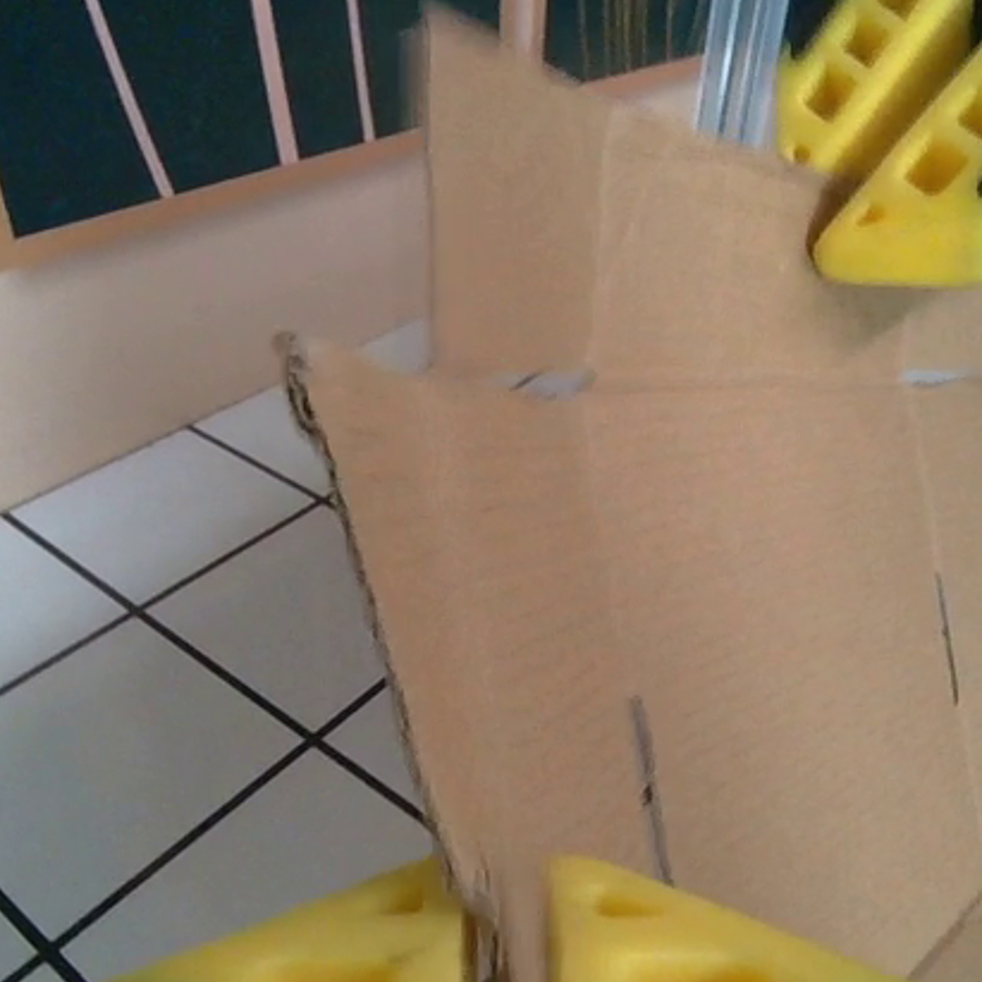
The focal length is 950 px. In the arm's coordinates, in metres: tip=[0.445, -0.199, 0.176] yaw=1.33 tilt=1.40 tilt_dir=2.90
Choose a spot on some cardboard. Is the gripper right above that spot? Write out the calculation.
Cardboard: at (782, 608)
Where the gripper would land: below the image
Gap right in the image ≈ 0.062 m
Gap up in the image ≈ 0.108 m
Image right, in the arm's axes = (cos(yaw), sin(yaw)) = (cos(1.33), sin(1.33)) = (0.238, 0.971)
Image up, in the arm's axes = (-sin(yaw), cos(yaw)) = (-0.971, 0.238)
Move = gap right * image right + gap up * image up = 0.062 * (0.238, 0.971) + 0.108 * (-0.971, 0.238) = (-0.090, 0.086) m
New position = tip + move = (0.445, -0.199) + (-0.090, 0.086) = (0.355, -0.113) m
Distance to move = sqrt((-0.090)^2 + 0.086^2) = 0.124 m
Lined up (within 0.02 m)? 0.124 >= 0.02, so no
